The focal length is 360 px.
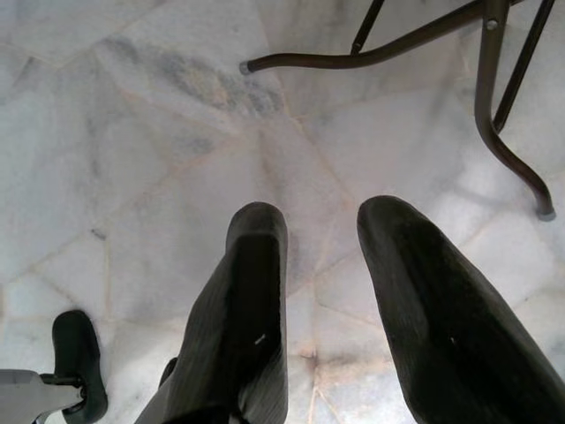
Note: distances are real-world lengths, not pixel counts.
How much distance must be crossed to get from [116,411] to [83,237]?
323mm

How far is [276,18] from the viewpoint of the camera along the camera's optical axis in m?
0.719

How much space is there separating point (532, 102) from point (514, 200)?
0.200m

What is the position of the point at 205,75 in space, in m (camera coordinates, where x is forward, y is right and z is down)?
(0.706, -0.149, -0.270)

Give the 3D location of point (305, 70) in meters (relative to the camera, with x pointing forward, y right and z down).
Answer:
(0.706, 0.051, -0.281)

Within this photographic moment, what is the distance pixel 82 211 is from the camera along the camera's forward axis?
0.676 m

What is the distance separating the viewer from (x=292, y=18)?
2.357 feet

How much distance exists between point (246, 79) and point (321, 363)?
1.845 feet

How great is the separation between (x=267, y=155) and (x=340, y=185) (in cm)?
15.4

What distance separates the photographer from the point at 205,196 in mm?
677

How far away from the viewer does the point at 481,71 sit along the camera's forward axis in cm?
42.6

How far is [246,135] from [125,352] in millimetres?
462

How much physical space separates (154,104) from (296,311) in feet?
1.600

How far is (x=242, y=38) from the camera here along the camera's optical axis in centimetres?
71.5

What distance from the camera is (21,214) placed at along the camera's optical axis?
0.678 m

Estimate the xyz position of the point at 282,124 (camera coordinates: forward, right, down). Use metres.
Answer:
(0.694, 0.005, -0.167)

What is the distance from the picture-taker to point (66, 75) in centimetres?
70.9

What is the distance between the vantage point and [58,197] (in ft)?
2.231
